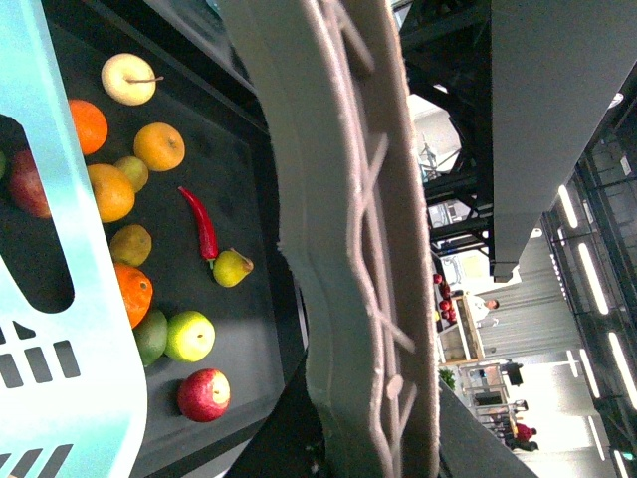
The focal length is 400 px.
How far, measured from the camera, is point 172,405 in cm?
61.0

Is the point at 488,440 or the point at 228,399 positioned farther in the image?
the point at 228,399

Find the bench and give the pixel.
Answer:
[239, 180]

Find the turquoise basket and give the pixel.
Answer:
(61, 199)

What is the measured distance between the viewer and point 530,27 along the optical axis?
262mm

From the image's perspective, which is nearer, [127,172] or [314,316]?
[314,316]

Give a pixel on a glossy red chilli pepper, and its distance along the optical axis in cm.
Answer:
[203,225], 75.7 cm

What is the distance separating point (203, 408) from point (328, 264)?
613 mm

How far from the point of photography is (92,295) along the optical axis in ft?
0.663

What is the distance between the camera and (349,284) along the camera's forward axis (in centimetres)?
6.2

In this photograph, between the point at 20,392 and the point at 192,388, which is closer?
the point at 20,392

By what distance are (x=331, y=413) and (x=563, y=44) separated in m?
0.322

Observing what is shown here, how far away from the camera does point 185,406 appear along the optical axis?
1.966 ft

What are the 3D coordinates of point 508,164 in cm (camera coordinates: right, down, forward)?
(25.4, -10.4, 52.7)

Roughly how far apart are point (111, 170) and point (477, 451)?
22.86 inches

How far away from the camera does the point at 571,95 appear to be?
0.343 meters

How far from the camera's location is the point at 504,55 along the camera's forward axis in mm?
294

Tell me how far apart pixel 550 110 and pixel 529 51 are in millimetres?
108

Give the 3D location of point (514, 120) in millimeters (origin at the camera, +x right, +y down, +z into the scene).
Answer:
(199, -123, 400)

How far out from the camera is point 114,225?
0.601 meters
